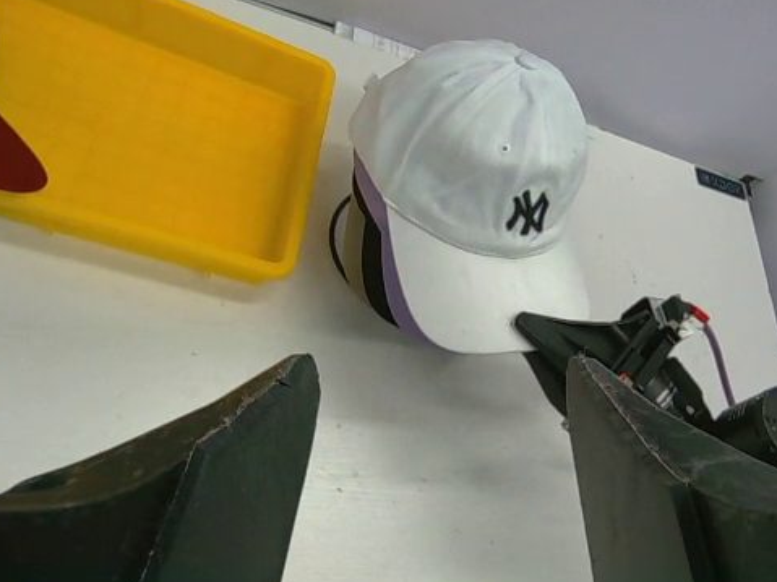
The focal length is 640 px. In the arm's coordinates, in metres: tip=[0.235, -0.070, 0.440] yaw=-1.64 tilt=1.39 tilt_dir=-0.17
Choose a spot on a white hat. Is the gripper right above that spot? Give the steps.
White hat: pixel (469, 138)
Spot straight below the gripper: (181, 542)
Offset right in the image ≈ 0.106 m
Offset up in the image ≈ 0.249 m
Image right, in the arm's axes = (cos(yaw), sin(yaw)) = (cos(-1.64), sin(-1.64)) = (-0.069, -0.998)
Image up, in the arm's axes = (-sin(yaw), cos(yaw)) = (0.998, -0.069)
Move = offset right · image right + offset up · image up = 0.106 · (-0.069, -0.998) + 0.249 · (0.998, -0.069) = (0.241, -0.123) m
Goal = tip + move = (0.235, -0.070) + (0.241, -0.123) = (0.476, -0.193) m
Length of the move = √(0.241² + (-0.123)²) = 0.271 m
Lined up (within 0.02 m)? 0.271 ≥ 0.02, so no
